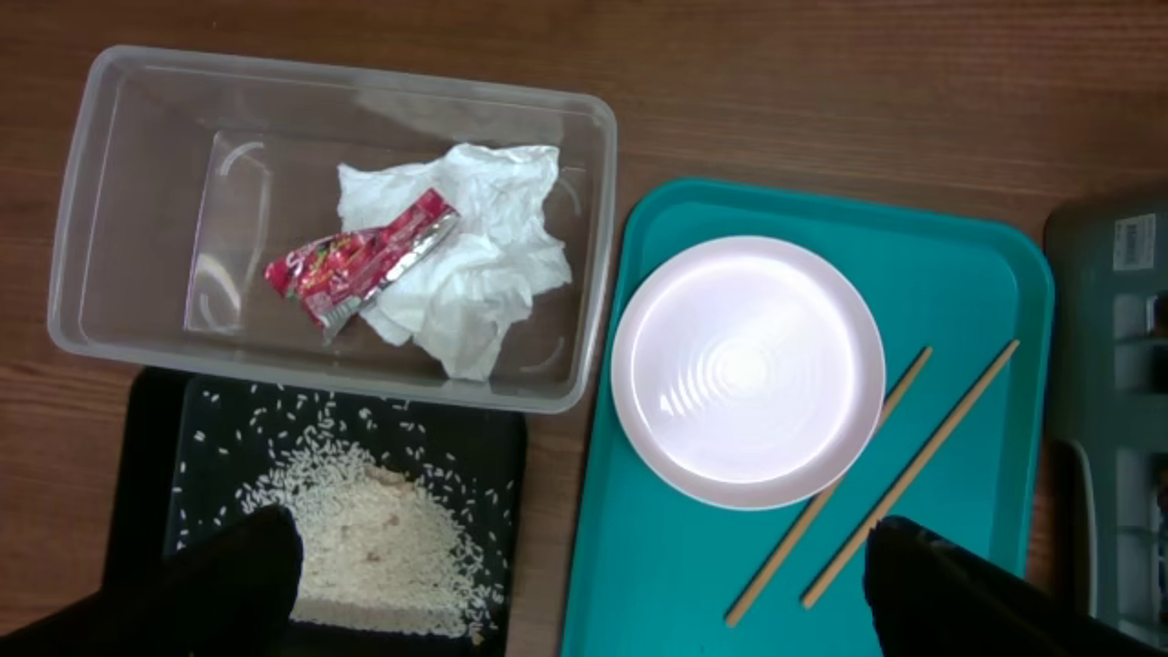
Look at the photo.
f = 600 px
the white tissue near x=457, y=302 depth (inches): 16.2
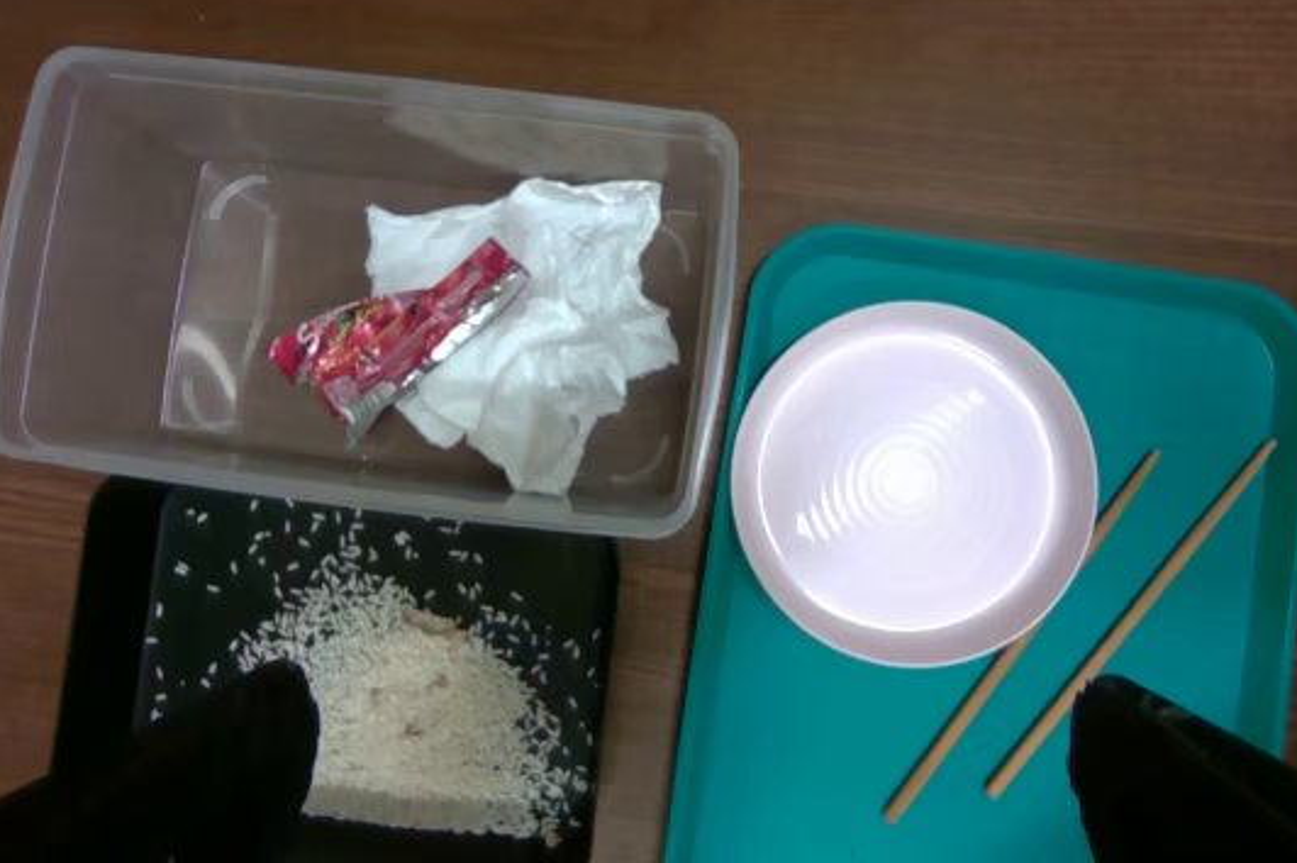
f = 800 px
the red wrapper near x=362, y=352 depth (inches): 15.9
